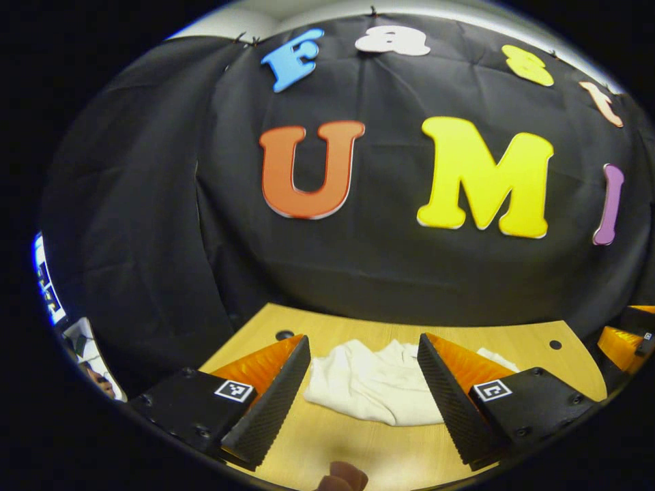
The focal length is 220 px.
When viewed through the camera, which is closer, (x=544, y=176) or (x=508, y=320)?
(x=544, y=176)

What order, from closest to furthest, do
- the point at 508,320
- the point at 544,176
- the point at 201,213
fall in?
1. the point at 544,176
2. the point at 508,320
3. the point at 201,213

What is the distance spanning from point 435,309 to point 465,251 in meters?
0.238

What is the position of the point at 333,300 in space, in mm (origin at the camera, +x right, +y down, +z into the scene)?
(16, 213, 727)

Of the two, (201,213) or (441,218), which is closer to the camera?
(441,218)

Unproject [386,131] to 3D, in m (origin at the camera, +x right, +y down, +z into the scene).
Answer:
(0.156, -0.385, 0.544)

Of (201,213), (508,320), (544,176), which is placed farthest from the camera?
(201,213)

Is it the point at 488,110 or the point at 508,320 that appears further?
the point at 508,320

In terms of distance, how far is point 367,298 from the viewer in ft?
2.237

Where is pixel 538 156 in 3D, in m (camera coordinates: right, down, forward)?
(0.626, -0.333, 0.376)

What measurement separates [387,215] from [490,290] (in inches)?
17.20

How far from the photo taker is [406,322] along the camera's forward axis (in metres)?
0.659

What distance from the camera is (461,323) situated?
0.594 m

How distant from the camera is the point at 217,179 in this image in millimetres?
779

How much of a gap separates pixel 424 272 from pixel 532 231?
39.2 cm

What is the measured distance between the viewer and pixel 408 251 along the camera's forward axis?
0.606 metres

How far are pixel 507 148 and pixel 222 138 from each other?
3.395ft

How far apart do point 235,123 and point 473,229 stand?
0.978m

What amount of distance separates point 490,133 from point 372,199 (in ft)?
1.458

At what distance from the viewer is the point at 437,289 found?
0.600m

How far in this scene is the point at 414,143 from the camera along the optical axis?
526mm

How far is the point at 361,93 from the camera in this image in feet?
1.755

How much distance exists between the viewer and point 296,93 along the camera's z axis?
603 millimetres
